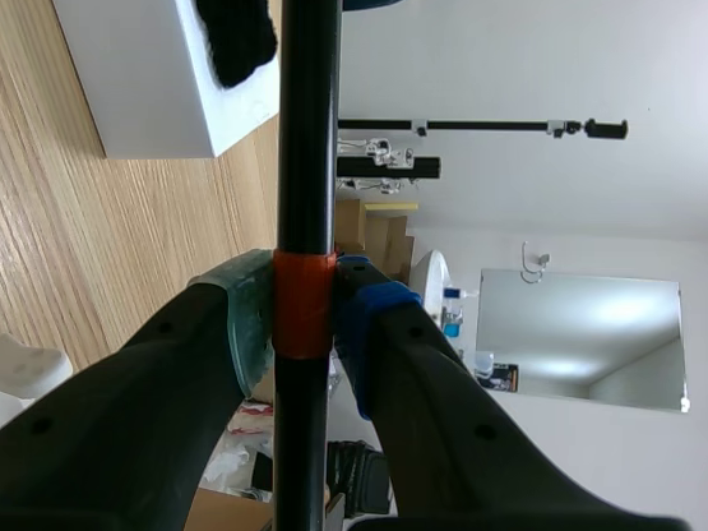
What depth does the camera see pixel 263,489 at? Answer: 2.28 m
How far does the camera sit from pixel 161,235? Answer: 0.37 m
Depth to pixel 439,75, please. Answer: 1.64 m
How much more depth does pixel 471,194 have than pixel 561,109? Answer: 0.65 m
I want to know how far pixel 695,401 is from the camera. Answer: 2.17 m
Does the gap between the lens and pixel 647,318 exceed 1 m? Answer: Yes
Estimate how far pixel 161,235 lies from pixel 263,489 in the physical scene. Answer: 2.19 m
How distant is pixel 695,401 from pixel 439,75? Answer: 1.81 m
